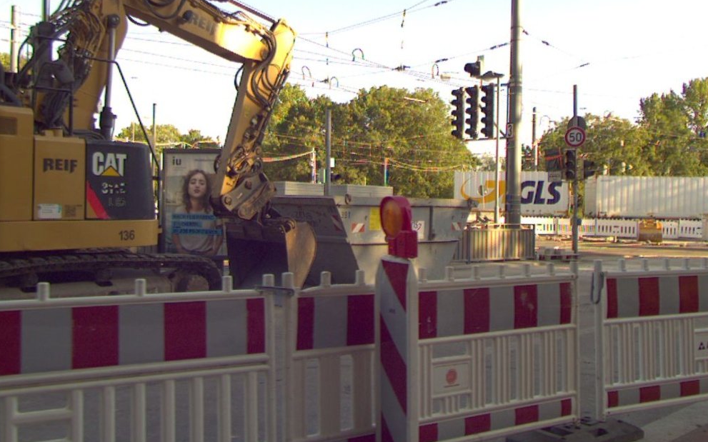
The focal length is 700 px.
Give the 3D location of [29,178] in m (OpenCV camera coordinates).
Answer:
(-3.20, -0.40, 6.68)

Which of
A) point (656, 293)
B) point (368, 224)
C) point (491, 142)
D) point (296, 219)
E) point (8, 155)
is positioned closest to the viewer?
point (656, 293)

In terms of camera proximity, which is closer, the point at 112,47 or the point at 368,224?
the point at 112,47

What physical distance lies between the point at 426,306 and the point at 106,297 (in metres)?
4.64

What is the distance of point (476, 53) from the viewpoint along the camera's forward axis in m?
19.5

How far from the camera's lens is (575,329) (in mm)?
8122

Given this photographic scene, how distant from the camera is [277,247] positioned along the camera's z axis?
1068 centimetres

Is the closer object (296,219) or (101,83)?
(101,83)

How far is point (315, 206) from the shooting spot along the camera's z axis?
36.1 feet

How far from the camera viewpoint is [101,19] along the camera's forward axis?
8052mm

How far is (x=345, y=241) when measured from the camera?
1102 cm

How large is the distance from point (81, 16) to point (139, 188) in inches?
80.1

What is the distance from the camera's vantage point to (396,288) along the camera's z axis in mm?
3520

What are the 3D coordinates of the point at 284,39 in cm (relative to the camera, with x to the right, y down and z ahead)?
(-104, -258, 1031)

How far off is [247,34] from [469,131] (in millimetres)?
10855

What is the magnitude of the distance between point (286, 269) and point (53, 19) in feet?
14.0

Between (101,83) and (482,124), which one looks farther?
(482,124)

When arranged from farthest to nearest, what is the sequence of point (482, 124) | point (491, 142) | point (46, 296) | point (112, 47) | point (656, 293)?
point (482, 124) > point (491, 142) > point (112, 47) > point (46, 296) > point (656, 293)

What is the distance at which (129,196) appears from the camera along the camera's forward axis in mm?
7408

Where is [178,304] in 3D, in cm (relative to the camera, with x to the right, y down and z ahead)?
(-209, 95, 821)

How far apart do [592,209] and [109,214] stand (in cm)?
4528

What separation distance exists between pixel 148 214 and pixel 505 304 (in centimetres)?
470

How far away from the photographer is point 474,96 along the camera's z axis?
1943 cm
